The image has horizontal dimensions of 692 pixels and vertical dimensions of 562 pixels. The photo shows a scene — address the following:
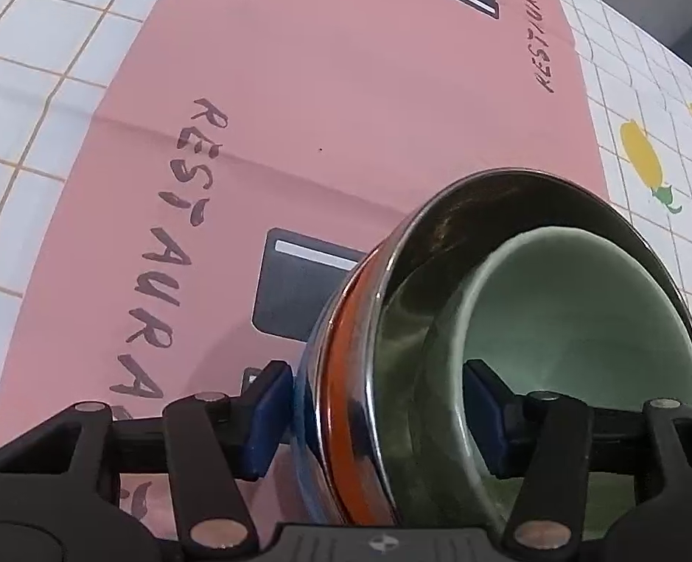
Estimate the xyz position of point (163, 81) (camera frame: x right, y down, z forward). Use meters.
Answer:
(-0.084, -0.089, 0.228)

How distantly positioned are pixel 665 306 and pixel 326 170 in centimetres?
15.6

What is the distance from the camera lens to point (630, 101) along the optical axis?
406 millimetres

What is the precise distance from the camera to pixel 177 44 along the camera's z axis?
23.9 cm

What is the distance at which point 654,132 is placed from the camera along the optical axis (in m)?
0.403

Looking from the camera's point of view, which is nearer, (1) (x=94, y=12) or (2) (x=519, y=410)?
(2) (x=519, y=410)

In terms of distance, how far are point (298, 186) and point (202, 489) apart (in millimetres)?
178

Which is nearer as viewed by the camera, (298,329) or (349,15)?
(298,329)

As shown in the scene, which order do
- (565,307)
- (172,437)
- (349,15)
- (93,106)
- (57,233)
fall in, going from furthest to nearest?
(349,15) → (93,106) → (57,233) → (565,307) → (172,437)

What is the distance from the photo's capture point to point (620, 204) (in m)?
0.336

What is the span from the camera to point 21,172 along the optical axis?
186mm

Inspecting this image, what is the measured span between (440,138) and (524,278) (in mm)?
156

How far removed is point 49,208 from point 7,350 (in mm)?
56

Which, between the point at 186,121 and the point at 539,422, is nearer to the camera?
the point at 539,422

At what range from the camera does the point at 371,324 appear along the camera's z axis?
0.113 m

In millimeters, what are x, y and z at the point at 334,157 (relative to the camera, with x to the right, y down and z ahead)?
(-6, -57, 251)

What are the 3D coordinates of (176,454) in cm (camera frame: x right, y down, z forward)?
(-2.7, 2.8, 8.3)

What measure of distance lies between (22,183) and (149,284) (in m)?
0.066

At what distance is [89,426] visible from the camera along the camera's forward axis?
0.089 m

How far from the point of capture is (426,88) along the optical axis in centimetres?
29.7

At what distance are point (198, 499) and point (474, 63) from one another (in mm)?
323

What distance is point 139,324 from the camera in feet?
0.613

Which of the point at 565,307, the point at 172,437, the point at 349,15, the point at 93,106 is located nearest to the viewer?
the point at 172,437
